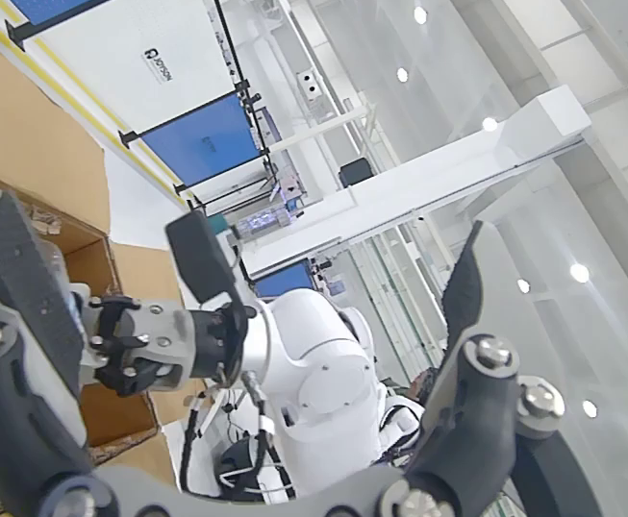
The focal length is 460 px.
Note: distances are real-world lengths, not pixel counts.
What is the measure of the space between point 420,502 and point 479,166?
6.673 metres

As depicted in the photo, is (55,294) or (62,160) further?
(62,160)

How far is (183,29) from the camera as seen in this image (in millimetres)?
2646

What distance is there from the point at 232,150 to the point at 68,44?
2058 mm

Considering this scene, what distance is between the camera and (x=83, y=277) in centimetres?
53.0

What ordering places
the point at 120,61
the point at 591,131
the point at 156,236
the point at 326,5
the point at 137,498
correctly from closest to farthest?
the point at 137,498 → the point at 120,61 → the point at 156,236 → the point at 591,131 → the point at 326,5

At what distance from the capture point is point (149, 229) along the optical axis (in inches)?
142.61

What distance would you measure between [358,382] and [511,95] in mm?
6902

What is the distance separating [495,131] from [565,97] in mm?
909

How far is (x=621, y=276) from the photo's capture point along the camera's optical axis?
658.3cm

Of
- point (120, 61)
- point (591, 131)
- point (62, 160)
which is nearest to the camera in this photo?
point (62, 160)

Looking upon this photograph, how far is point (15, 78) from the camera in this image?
0.375m

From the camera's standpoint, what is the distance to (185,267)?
0.309 metres

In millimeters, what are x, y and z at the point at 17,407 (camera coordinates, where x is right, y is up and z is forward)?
(-48, -25, 71)

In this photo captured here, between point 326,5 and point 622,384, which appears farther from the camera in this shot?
point 326,5

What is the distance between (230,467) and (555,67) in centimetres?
565.2

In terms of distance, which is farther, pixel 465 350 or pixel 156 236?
pixel 156 236

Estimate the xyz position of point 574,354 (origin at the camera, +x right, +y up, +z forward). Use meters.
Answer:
(3.623, -1.325, 7.039)

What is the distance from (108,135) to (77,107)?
43.0 cm

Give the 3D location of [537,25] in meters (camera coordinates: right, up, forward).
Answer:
(2.746, 2.862, 5.668)

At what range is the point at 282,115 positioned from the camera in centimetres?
785.1

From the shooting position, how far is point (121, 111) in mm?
3201

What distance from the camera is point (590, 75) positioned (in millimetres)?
5636
